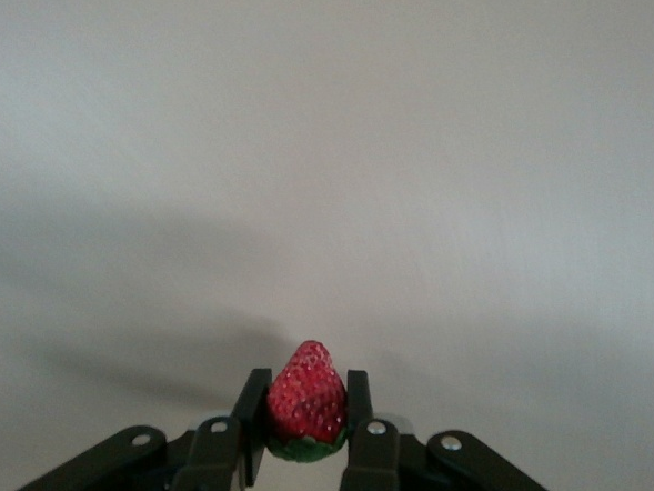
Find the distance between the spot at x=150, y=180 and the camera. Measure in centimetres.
Approx. 20.2 cm.
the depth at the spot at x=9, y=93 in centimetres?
Approx. 19.9 cm.
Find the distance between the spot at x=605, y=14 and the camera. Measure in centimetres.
Approx. 20.9 cm.
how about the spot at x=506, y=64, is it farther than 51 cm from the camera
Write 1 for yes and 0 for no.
0
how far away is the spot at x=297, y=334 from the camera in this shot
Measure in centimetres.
Approx. 20.5 cm.
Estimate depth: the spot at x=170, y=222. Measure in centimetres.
Approx. 20.2 cm.
